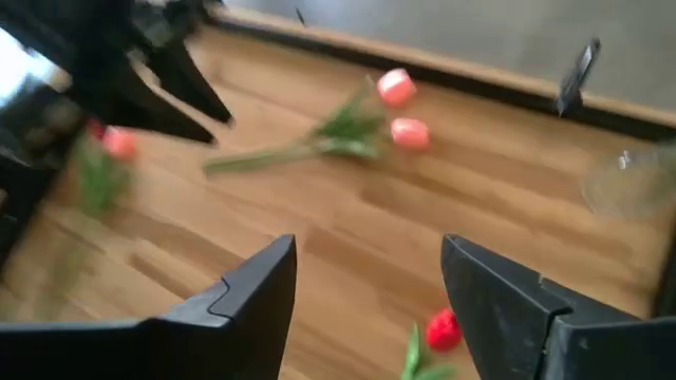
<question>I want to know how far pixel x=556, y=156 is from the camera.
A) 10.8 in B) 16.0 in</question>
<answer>B)</answer>
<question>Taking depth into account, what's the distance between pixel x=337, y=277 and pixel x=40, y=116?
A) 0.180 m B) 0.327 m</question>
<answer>B)</answer>
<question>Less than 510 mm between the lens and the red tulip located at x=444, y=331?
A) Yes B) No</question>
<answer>A)</answer>
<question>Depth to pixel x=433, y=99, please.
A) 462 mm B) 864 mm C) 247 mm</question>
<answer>A)</answer>
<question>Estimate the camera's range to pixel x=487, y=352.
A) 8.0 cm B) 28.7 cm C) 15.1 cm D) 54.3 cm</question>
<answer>A)</answer>
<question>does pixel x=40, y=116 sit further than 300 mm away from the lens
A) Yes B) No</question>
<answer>B)</answer>
